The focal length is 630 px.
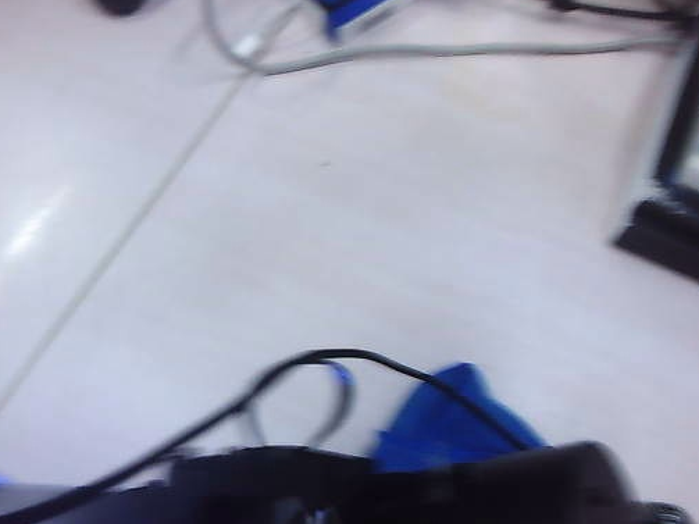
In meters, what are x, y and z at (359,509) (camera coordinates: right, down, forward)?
(0.003, 0.085, 0.215)

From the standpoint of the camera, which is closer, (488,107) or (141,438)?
(141,438)

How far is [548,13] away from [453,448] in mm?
405

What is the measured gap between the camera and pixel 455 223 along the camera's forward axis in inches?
18.67

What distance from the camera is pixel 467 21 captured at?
56.5cm

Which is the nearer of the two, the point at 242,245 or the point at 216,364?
the point at 216,364

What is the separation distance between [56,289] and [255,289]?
13.4cm

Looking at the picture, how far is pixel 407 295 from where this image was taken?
44.7 cm

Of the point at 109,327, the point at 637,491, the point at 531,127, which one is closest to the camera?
the point at 637,491

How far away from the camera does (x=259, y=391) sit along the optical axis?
0.414 m

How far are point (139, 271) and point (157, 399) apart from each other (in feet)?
0.308

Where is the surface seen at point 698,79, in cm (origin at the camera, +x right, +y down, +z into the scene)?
(26.2, -13.7, 47.1)

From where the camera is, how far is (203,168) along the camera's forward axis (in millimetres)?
489

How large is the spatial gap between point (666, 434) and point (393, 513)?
0.280 metres

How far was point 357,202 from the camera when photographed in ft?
1.574

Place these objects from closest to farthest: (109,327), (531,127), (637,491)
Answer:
1. (637,491)
2. (109,327)
3. (531,127)

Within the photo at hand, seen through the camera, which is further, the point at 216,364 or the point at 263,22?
the point at 263,22

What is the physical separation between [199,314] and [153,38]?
25.7 cm

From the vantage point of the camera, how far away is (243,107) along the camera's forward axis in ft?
1.691

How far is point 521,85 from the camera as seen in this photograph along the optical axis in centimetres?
53.5

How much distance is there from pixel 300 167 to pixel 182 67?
13.9 centimetres

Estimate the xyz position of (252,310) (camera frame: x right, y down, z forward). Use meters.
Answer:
(-0.067, 0.034, 0.438)

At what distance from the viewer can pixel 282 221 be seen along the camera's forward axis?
1.544ft
